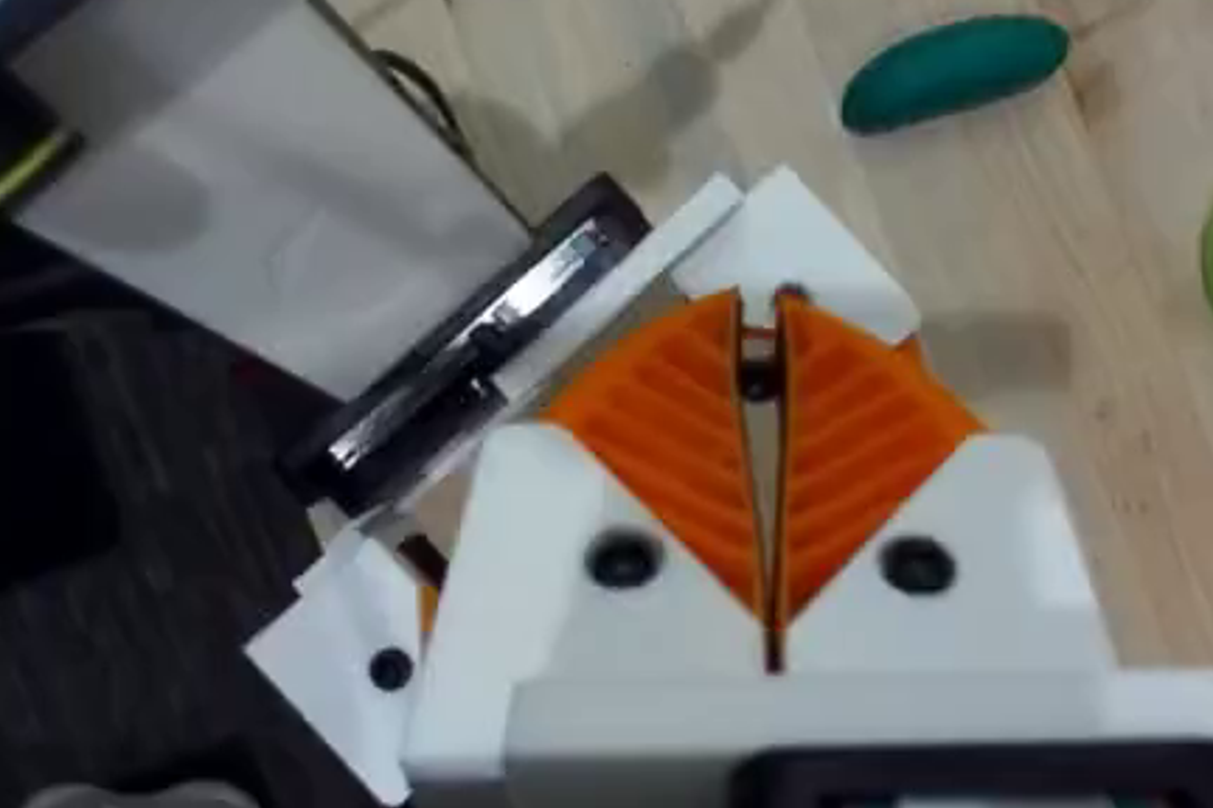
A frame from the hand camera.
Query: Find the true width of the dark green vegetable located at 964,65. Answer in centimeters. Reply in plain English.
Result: The dark green vegetable located at 964,65 has a width of 3.2 cm.
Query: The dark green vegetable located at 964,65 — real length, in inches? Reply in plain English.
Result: The physical length of the dark green vegetable located at 964,65 comes to roughly 3.5 in.
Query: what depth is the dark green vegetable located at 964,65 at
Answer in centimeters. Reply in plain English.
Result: From where the picture was taken, the dark green vegetable located at 964,65 is about 39.0 cm away.
